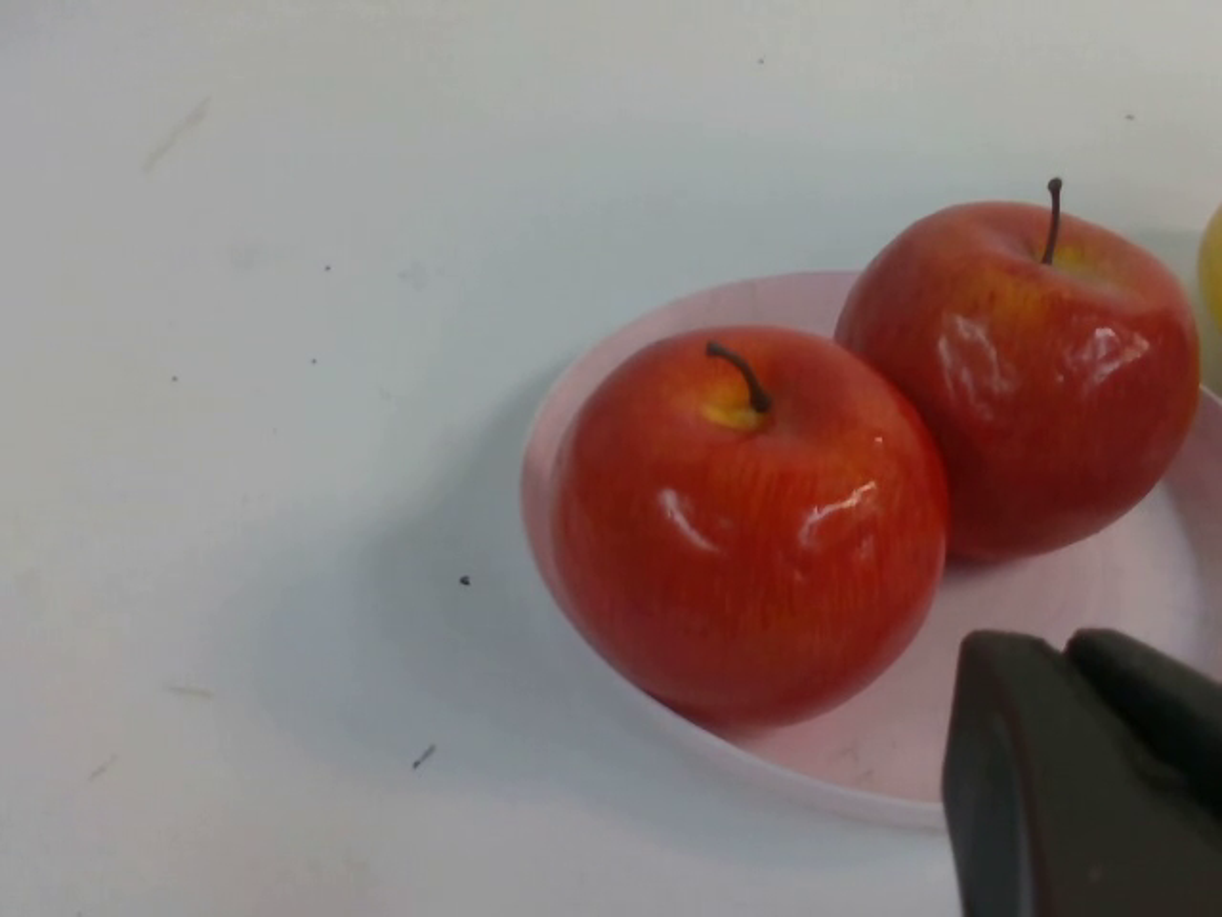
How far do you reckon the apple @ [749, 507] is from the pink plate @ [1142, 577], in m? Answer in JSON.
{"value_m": 0.131}

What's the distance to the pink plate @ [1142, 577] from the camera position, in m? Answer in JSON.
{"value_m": 0.279}

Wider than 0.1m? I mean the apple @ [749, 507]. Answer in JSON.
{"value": false}

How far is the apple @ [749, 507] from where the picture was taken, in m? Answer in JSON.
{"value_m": 0.201}

